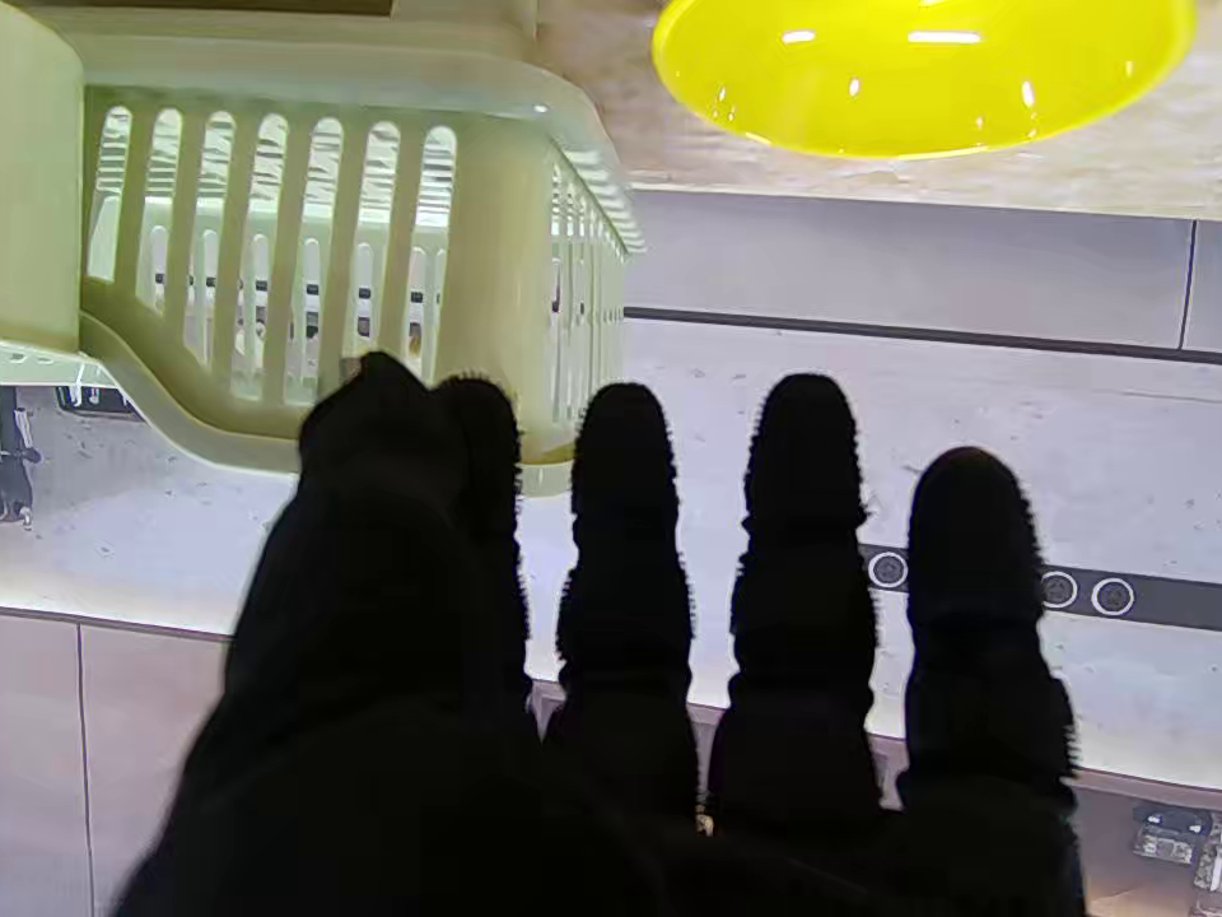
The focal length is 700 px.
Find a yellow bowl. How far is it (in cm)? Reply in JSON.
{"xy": [922, 69], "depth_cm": 23.4}
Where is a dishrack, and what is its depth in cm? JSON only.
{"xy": [275, 256], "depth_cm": 24.2}
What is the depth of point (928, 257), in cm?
50.3
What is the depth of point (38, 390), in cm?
62.3
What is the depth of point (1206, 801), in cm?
53.2
